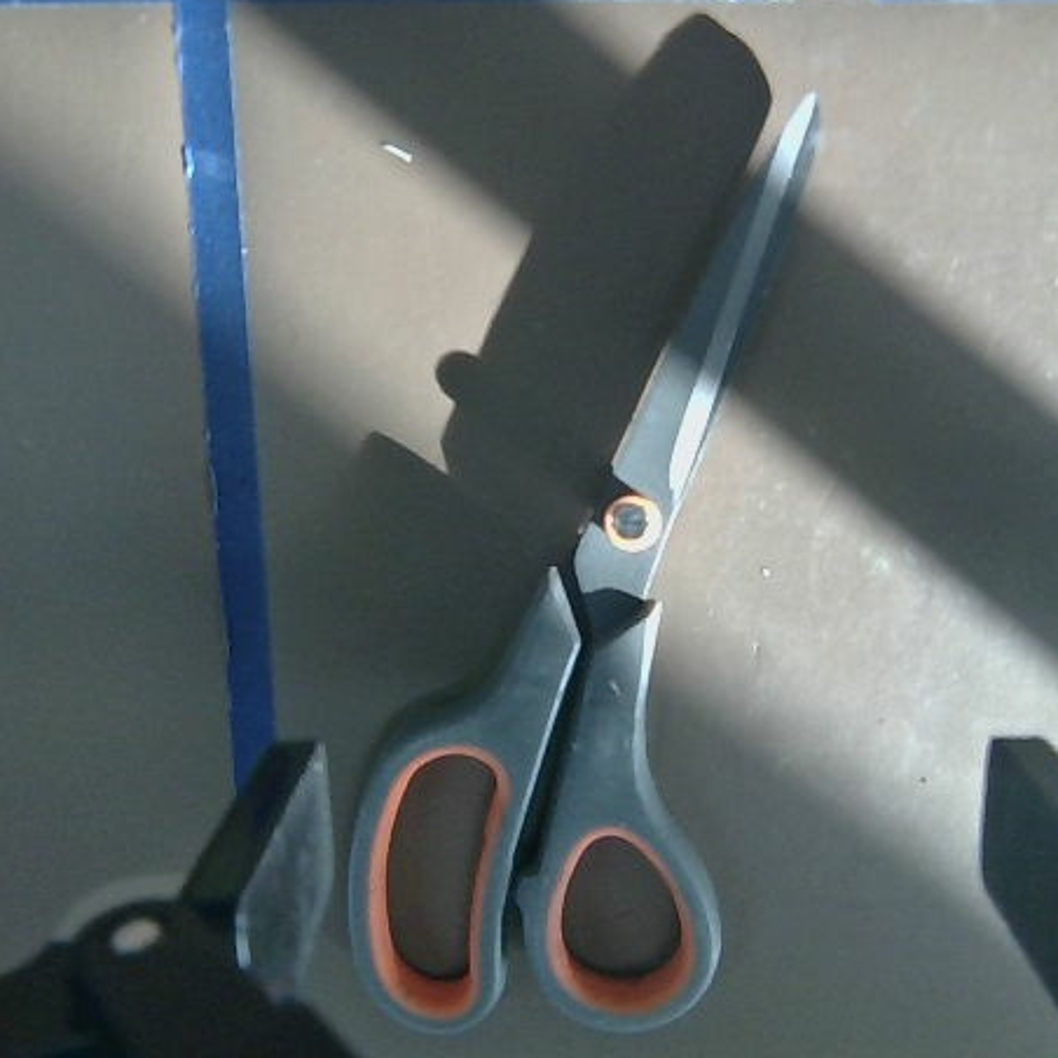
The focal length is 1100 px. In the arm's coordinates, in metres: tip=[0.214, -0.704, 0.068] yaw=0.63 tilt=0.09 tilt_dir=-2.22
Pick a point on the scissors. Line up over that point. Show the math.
Scissors: at (548, 736)
Where the gripper would land: (665, 641)
Error right in the image ≈ -0.022 m
Error up in the image ≈ -0.018 m
Image right, in the arm's axes = (cos(yaw), sin(yaw)) = (cos(0.63), sin(0.63)) = (0.808, 0.589)
Image up, in the arm's axes = (-sin(yaw), cos(yaw)) = (-0.589, 0.808)
Move = error right × image right + error up × image up = -0.022 × (0.808, 0.589) + (-0.018) × (-0.589, 0.808) = (-0.007, -0.028) m
Target = tip + move = (0.214, -0.704) + (-0.007, -0.028) = (0.207, -0.732) m
Length of the move = √((-0.007)² + (-0.028)²) = 0.029 m
Already lined up (within 0.02 m)? 0.029 ≥ 0.02, so no
